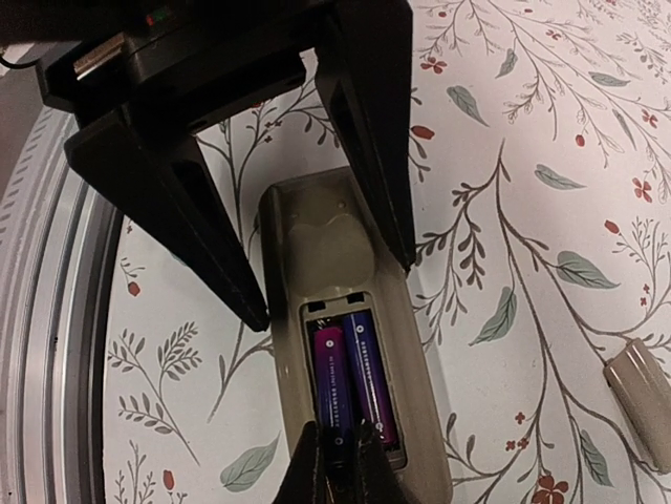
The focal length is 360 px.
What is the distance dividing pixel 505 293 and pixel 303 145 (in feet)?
0.371

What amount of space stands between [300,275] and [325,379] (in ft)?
0.116

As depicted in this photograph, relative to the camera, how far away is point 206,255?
0.297 ft

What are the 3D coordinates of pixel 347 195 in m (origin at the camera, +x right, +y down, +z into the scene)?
(0.004, -0.020, 0.129)

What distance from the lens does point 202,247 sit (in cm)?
8.9

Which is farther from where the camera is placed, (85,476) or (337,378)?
(85,476)

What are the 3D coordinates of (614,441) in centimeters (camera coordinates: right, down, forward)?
(10.7, 7.4, 9.5)

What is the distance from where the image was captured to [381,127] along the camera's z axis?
0.284ft

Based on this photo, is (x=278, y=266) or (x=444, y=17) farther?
(x=444, y=17)

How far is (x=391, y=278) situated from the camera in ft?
0.382

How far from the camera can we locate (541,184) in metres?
0.142

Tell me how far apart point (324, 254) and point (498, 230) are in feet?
0.241

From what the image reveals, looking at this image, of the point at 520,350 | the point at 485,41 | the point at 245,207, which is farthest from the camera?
the point at 485,41

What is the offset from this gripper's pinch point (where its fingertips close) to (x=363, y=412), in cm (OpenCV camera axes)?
(0.6, -0.5, 0.4)

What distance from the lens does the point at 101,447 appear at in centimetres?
12.6

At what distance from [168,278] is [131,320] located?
1.07 inches

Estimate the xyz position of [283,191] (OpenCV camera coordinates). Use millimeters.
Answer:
(-20, -22, 133)

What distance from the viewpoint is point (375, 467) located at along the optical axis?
67 millimetres

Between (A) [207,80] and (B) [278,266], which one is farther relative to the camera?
(B) [278,266]

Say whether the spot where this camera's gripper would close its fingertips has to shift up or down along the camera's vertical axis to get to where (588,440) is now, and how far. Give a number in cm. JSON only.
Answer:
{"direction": "down", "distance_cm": 1.9}

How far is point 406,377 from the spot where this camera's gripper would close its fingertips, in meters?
0.026

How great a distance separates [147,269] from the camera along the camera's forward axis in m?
0.153

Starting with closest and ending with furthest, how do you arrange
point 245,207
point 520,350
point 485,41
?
point 520,350
point 245,207
point 485,41

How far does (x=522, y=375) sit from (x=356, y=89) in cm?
11.0

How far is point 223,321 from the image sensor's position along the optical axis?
13.8cm

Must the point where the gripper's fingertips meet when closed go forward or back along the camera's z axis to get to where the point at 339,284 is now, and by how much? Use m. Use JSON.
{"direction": "forward", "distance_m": 0.022}

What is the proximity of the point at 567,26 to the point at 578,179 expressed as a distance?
14.9 centimetres
